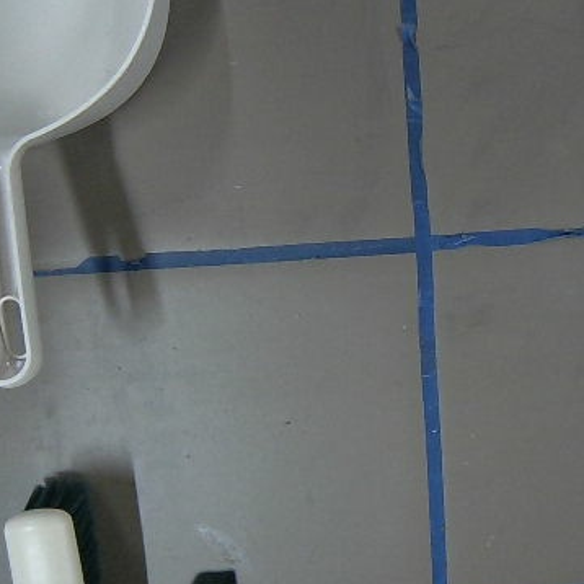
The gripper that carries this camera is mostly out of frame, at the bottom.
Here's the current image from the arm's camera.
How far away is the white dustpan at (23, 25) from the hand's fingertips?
I estimate 0.444 m.
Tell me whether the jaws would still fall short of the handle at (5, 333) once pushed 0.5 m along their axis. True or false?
False.
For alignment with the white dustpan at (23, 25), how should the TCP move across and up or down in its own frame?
You'd move 0.243 m left and 0.195 m up.
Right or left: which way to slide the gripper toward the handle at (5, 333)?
My answer: left.
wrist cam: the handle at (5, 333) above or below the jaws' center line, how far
It's 0.019 m up.
